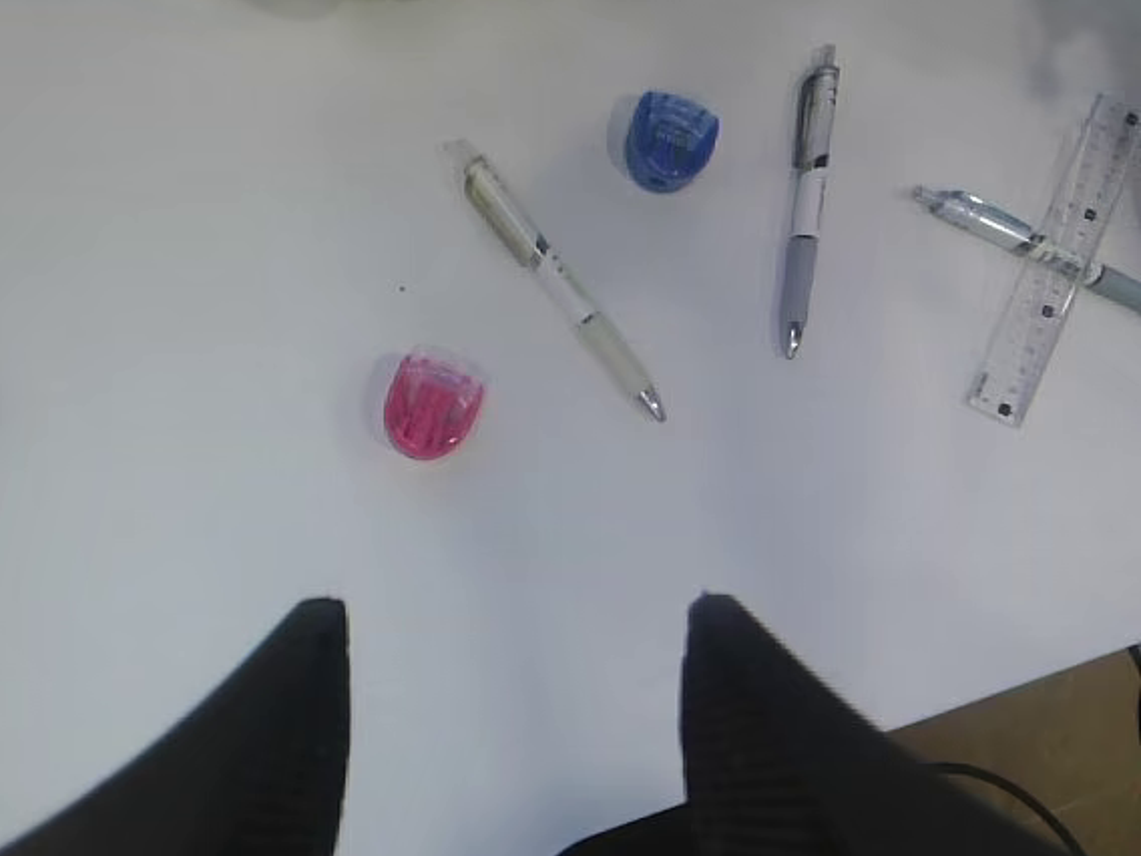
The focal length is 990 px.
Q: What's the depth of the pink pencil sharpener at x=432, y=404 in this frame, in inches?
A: The depth is 16 inches.
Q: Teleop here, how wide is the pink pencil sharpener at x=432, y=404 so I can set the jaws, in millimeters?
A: I'd put it at 37 millimeters.
